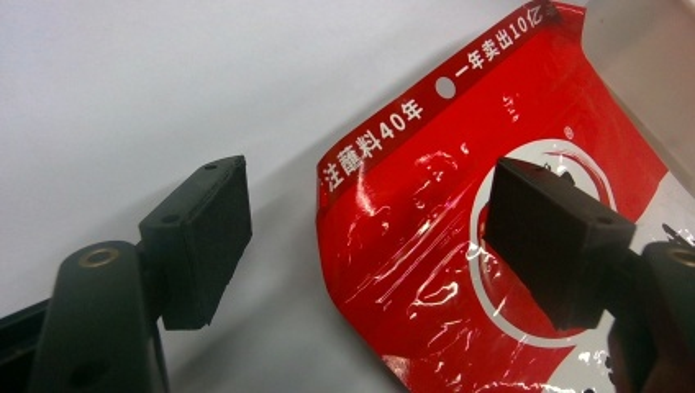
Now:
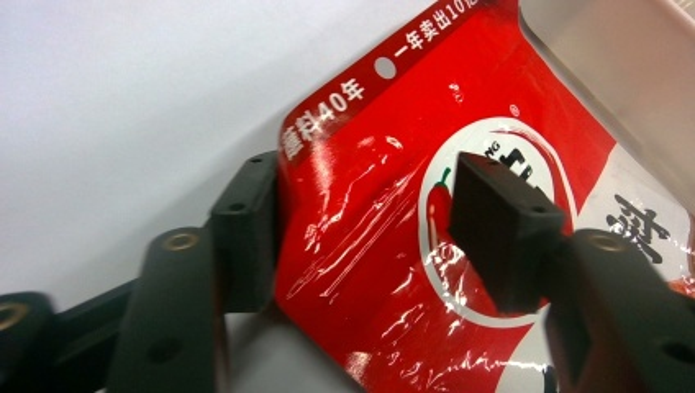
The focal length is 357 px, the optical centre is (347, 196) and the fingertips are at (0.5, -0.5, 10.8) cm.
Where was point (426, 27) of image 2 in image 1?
[488, 46]
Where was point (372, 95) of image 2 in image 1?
[431, 115]
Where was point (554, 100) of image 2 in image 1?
[609, 124]
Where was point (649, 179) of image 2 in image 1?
out of view
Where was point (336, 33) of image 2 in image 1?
[392, 51]
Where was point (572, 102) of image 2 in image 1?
[627, 126]
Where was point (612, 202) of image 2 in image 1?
[659, 231]
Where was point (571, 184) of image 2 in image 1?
[619, 210]
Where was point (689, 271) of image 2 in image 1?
out of view
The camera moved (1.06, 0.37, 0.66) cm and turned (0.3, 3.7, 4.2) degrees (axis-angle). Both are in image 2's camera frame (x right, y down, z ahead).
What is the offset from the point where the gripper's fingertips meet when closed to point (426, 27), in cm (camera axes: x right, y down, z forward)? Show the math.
Same point in image 1: (488, 46)
Lens distortion: small
Corrected for the turn = (488, 46) rotated by (-0.3, -3.7, -4.2) degrees = (451, 43)
Disparity in x = 451 − 426 = 25 px
Pixels from centre = 451 − 347 = 104 px
Depth = (focal length × move right − pixels from centre × move ahead) ÷ disparity = (357 × 1.06 − 104 × 0.66) ÷ 25 = (378.42 − 68.64) ÷ 25 = 309.78 ÷ 25 = 12.4 cm
Right of the camera = (x − centre x) × depth ÷ focal length = (426 − 347) × 12.4 ÷ 357 = 2.7 cm
Down from the camera = (y − centre y) × depth ÷ focal length = (27 − 196) × 12.4 ÷ 357 = -5.9 cm
Offset = (right, down, depth) − fingertips = (2.7, -5.9, 12.4) − (0.5, -0.5, 10.8) = (2.2, -5.4, 1.6) cm
Between the fingers? no
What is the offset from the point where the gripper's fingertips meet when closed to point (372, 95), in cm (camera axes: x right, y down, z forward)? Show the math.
Same point in image 1: (431, 115)
Lens distortion: small
Corrected for the turn = (431, 115) rotated by (-0.3, -3.7, -4.2) degrees = (401, 113)
Disparity in x = 401 − 372 = 29 px
Pixels from centre = 401 − 347 = 54 px
Depth = (focal length × move right − pixels from centre × move ahead) ÷ disparity = (357 × 1.06 − 54 × 0.66) ÷ 29 = (378.42 − 35.64) ÷ 29 = 342.78 ÷ 29 = 11.8 cm
Right of the camera = (x − centre x) × depth ÷ focal length = (372 − 347) × 11.8 ÷ 357 = 0.8 cm
Down from the camera = (y − centre y) × depth ÷ focal length = (95 − 196) × 11.8 ÷ 357 = -3.3 cm
Offset = (right, down, depth) − fingertips = (0.8, -3.3, 11.8) − (0.5, -0.5, 10.8) = (0.3, -2.8, 1.0) cm
Between the fingers? no
